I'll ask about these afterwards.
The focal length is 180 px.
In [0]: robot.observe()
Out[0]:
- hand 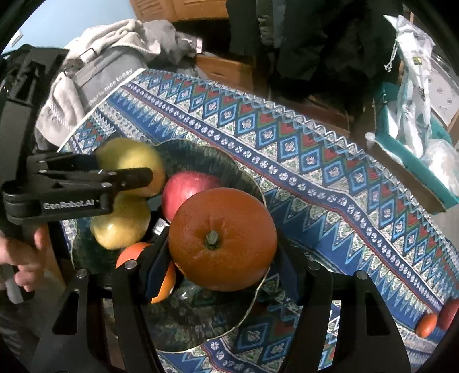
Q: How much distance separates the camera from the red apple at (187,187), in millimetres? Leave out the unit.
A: 162
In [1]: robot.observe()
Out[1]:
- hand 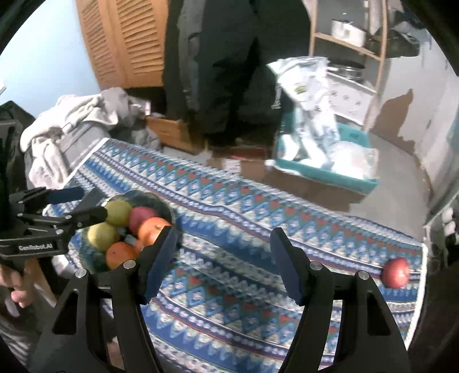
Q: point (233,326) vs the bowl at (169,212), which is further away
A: bowl at (169,212)
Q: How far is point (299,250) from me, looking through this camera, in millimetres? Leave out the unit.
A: 85
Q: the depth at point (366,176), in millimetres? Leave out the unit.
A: 409
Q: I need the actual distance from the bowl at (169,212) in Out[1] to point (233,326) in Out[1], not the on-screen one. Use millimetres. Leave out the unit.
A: 245
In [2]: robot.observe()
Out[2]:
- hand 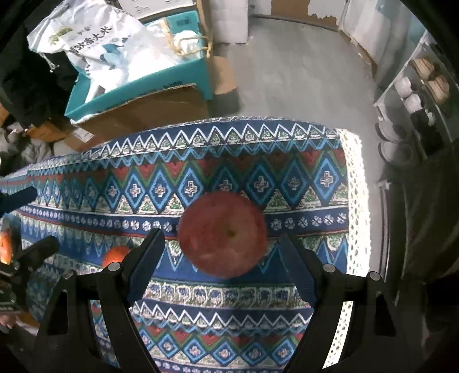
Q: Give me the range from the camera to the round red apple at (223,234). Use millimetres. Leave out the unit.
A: 118
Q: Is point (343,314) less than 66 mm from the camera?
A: no
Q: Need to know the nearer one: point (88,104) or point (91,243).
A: point (91,243)
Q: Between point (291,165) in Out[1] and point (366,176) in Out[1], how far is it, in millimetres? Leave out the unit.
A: 258
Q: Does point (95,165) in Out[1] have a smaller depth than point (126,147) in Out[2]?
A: no
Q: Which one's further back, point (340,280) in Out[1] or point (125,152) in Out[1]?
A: point (125,152) in Out[1]
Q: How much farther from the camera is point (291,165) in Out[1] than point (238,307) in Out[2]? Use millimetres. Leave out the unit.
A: 315
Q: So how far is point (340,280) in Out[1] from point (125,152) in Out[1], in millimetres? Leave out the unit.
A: 598
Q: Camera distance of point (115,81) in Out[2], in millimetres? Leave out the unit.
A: 300
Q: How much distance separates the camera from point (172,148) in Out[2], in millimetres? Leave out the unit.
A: 185
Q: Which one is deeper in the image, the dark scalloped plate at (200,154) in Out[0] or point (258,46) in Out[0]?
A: point (258,46) in Out[0]
